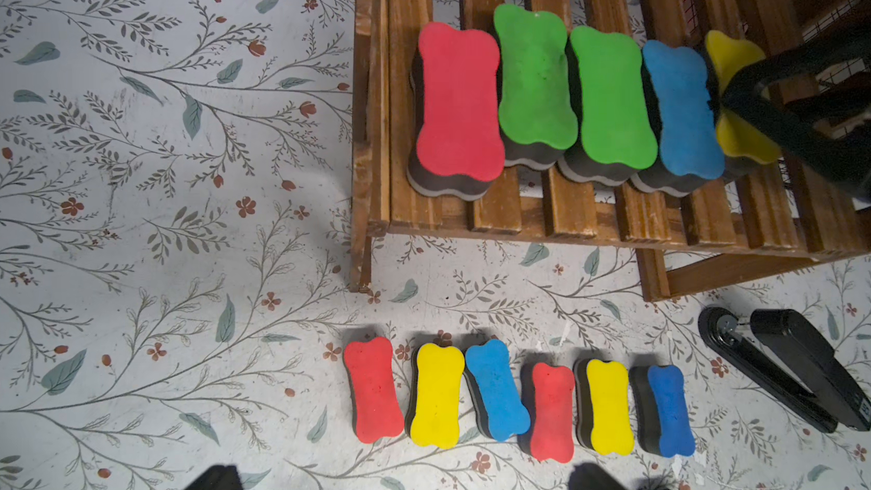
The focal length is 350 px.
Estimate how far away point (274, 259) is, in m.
0.288
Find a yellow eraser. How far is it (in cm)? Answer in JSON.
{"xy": [438, 361], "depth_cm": 27.4}
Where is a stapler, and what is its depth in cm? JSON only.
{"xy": [785, 328], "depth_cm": 28.7}
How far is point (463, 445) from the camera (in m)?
0.281
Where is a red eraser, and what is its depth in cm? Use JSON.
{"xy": [366, 356], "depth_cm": 26.4}
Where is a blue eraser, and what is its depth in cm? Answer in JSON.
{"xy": [487, 358], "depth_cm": 28.1}
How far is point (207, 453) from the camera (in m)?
0.251
